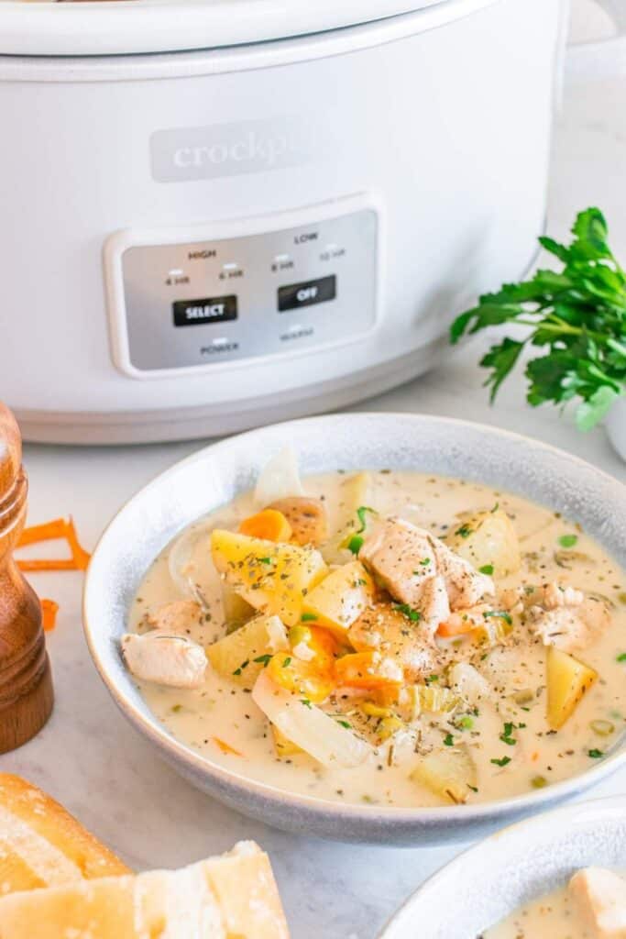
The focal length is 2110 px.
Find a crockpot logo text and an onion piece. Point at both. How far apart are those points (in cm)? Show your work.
Crockpot logo text: at (229, 149), depth: about 85.2 cm
Onion piece: at (309, 726), depth: about 74.8 cm
Offset in the image plane: about 22.3 cm
Depth offset = 85.2 - 74.8 = 10.4 cm
Distance = sqrt(offset in the image plane^2 + depth offset^2) = sqrt(22.3^2 + 10.4^2) = 24.6 cm
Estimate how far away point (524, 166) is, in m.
0.97
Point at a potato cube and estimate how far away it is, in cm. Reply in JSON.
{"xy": [268, 572], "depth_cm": 79.8}
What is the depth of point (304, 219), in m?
0.88
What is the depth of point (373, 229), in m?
0.91
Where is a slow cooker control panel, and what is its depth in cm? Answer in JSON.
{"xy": [240, 290], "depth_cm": 89.4}
